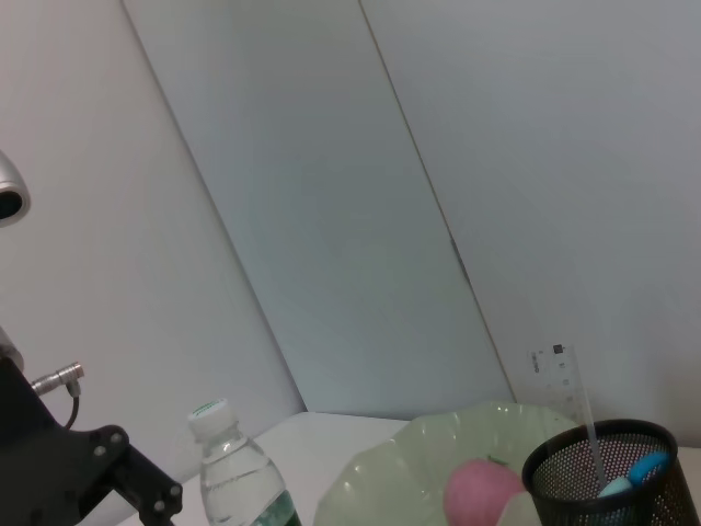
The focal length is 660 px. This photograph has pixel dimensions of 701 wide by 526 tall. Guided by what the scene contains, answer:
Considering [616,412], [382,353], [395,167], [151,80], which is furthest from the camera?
[151,80]

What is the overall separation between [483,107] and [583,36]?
112 millimetres

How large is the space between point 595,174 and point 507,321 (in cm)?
17.4

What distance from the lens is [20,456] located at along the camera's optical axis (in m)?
0.336

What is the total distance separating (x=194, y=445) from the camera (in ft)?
2.986

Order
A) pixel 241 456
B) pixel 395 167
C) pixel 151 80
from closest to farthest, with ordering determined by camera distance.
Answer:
1. pixel 241 456
2. pixel 395 167
3. pixel 151 80

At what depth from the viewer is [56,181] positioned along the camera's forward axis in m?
0.853

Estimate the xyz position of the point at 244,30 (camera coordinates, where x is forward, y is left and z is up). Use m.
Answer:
(0.771, 0.131, 0.271)

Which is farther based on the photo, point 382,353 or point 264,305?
point 264,305

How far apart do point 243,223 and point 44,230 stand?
250 mm

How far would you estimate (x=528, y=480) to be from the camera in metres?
0.367

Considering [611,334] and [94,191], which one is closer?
[611,334]

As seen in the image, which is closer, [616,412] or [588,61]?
[588,61]

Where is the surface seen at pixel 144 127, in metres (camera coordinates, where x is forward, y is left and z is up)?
(0.930, 0.298, 0.191)

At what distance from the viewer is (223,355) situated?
0.946m

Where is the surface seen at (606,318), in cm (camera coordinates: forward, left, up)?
(54.5, -20.3, -4.4)

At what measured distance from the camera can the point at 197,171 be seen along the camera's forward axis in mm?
966

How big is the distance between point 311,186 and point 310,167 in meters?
0.024

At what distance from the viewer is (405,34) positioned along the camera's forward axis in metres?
0.613

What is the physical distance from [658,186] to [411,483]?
1.055ft

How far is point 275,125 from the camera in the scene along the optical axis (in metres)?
0.794

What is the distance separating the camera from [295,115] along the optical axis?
2.493ft

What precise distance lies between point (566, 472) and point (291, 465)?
479mm
